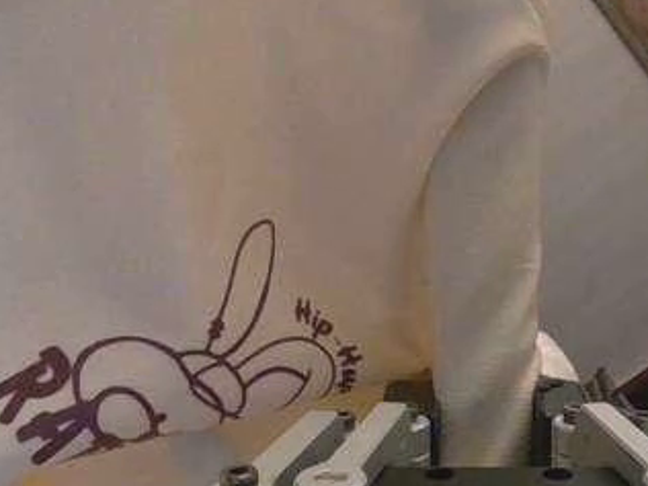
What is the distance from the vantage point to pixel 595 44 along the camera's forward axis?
331.0cm

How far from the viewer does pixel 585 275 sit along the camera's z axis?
3.540 meters

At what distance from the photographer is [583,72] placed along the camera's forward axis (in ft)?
10.986

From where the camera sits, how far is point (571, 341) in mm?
3571

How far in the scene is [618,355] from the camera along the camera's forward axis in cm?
356.9

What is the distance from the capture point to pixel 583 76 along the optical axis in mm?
3353
